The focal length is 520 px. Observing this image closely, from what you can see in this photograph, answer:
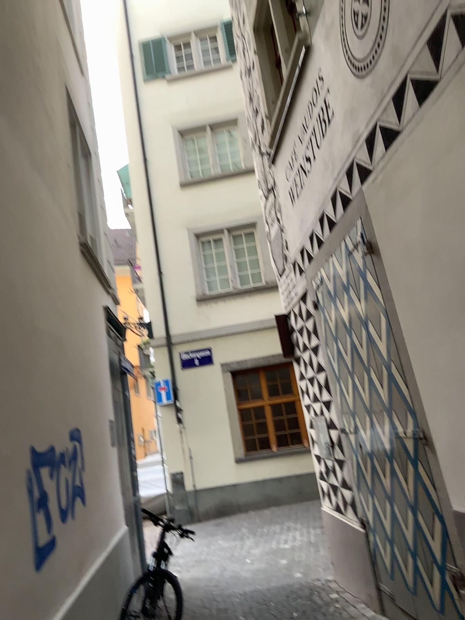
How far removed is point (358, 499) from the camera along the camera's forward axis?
421 centimetres

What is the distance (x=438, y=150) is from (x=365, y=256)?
3.48 feet

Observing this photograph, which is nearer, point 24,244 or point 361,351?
point 24,244

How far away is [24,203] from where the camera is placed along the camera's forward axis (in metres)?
3.15

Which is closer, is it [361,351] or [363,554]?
[361,351]

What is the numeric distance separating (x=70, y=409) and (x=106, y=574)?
62.8 inches

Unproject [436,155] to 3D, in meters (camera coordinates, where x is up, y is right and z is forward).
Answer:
(0.69, 0.91, 2.33)

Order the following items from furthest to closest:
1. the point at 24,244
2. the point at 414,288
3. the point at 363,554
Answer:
the point at 363,554
the point at 24,244
the point at 414,288

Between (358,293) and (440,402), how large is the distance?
3.61ft

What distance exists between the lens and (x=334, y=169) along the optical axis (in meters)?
3.55

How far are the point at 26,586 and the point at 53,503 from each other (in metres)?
0.71

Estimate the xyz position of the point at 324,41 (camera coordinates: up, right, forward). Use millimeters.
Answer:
(1819, 621, 3523)

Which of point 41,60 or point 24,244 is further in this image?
point 41,60

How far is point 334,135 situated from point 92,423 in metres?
3.20

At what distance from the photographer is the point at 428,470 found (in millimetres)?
2875

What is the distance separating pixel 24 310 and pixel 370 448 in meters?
2.55

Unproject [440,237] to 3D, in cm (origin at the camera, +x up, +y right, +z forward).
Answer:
(33, 96, 239)

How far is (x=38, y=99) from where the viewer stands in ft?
13.7

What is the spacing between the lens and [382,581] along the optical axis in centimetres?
390

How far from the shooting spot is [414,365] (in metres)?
2.88

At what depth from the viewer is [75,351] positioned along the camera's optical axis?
4383 mm

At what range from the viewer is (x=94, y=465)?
4.51 m

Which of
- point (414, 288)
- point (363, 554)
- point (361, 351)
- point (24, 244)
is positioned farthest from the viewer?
point (363, 554)
